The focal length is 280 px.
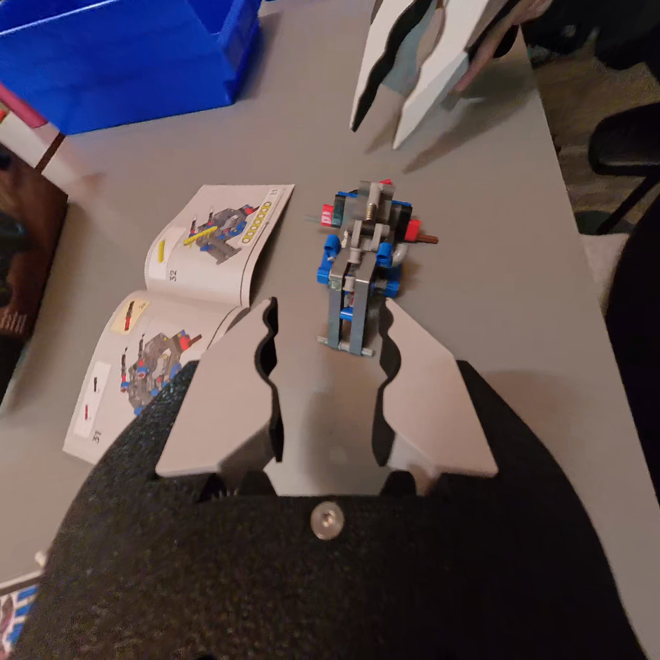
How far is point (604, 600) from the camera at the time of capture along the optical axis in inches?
1.74

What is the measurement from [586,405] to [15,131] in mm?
774

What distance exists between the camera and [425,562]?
0.04m

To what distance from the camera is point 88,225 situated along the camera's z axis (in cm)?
30.3

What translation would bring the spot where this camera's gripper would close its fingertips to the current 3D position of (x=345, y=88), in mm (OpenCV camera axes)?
(17, -253, 154)

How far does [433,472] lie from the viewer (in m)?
0.06

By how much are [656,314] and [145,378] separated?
337mm

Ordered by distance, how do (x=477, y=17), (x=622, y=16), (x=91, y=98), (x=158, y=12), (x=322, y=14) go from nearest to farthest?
(x=477, y=17) < (x=622, y=16) < (x=158, y=12) < (x=91, y=98) < (x=322, y=14)

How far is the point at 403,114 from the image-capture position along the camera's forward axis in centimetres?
20.0

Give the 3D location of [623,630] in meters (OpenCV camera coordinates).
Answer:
(0.044, 0.045, 0.042)

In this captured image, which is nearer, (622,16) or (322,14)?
(622,16)

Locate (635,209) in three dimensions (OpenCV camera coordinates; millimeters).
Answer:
(1047, -415, 951)

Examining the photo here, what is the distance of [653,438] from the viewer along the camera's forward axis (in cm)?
15.1

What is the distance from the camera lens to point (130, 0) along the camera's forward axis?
25.2 cm

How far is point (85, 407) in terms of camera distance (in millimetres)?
205

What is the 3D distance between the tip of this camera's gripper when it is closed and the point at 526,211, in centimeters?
17.0

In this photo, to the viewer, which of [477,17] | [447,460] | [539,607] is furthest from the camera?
[477,17]

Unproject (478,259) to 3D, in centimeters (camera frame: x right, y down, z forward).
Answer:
(10.6, -5.0, 19.7)

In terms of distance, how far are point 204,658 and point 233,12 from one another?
0.50 meters

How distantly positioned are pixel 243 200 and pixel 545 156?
0.847 ft

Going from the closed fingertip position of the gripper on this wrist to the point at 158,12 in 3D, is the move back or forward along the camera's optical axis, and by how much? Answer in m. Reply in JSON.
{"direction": "forward", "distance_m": 0.106}

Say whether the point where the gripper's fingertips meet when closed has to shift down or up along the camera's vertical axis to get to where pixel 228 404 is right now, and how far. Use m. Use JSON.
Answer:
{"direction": "down", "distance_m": 0.035}

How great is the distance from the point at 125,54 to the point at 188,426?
1.402ft

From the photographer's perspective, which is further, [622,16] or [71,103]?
[71,103]

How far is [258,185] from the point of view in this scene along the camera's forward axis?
273 millimetres

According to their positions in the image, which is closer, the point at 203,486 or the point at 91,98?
the point at 203,486
